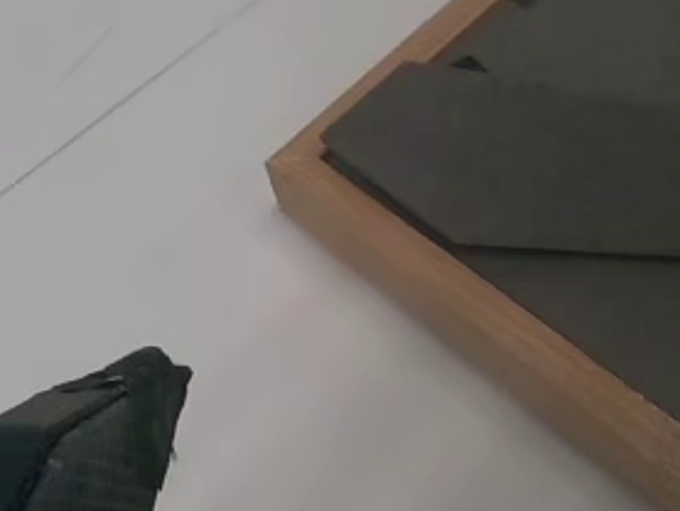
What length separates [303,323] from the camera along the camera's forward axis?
24.4 centimetres

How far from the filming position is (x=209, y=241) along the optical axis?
263 mm

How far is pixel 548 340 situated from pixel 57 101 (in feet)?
0.57

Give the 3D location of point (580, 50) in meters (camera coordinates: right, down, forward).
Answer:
(0.061, -0.052, 0.244)

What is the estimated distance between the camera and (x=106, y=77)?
0.30 meters

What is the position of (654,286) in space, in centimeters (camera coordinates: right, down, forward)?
(6.7, 0.7, 20.2)

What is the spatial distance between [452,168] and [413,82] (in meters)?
0.03

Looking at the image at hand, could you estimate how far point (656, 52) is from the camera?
0.786 ft

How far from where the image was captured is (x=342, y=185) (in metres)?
0.23

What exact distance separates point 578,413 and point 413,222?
58mm

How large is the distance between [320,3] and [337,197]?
0.10 meters

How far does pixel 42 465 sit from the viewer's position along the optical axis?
0.241ft

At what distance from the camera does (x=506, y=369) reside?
209 mm

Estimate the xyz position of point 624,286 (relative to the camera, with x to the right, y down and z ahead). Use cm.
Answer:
(6.1, 0.7, 20.4)

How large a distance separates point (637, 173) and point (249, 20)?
0.452ft

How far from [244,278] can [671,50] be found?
123mm

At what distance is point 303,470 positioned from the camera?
0.22 meters

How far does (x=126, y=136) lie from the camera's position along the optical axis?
0.942 feet
